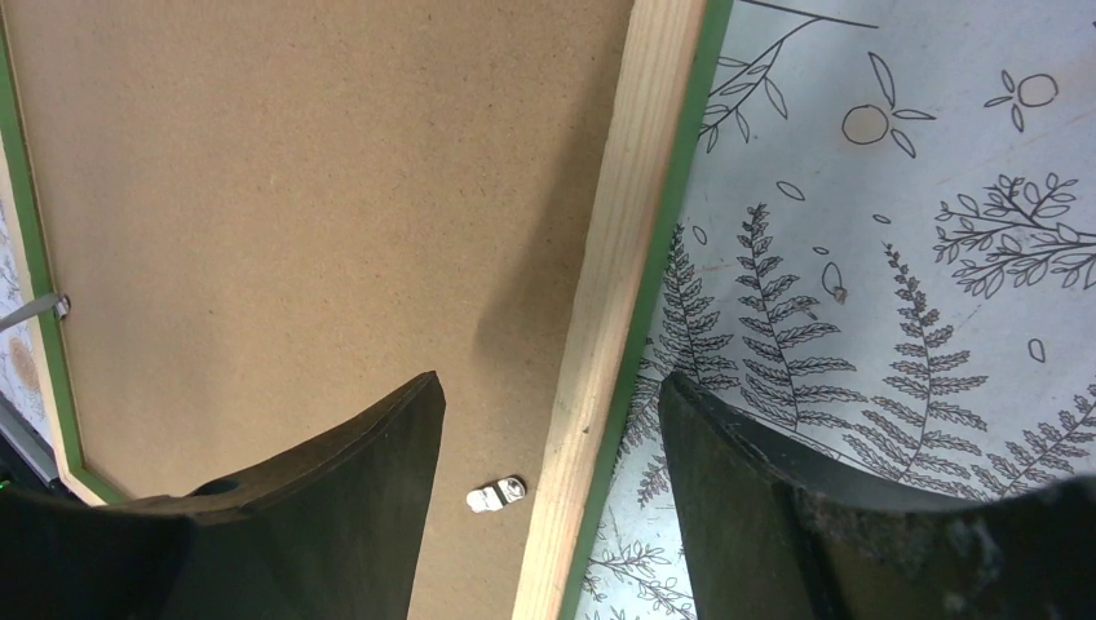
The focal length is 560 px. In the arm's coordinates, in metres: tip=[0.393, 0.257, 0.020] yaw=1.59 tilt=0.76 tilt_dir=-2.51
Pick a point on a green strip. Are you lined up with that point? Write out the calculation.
Green strip: at (698, 97)
Spot straight below the gripper: (560, 377)
Offset right in the image ≈ 0.031 m
Offset up in the image ≈ 0.071 m
Image right, in the arm's axes = (cos(yaw), sin(yaw)) = (cos(1.59), sin(1.59)) = (-0.019, 1.000)
Image up, in the arm's axes = (-sin(yaw), cos(yaw)) = (-1.000, -0.019)
Move = offset right × image right + offset up × image up = 0.031 × (-0.019, 1.000) + 0.071 × (-1.000, -0.019) = (-0.072, 0.030) m
Target = tip + move = (0.393, 0.257) + (-0.072, 0.030) = (0.321, 0.287) m
Length of the move = √((-0.072)² + 0.030²) = 0.078 m
Lined up (within 0.02 m)? 0.078 ≥ 0.02, so no
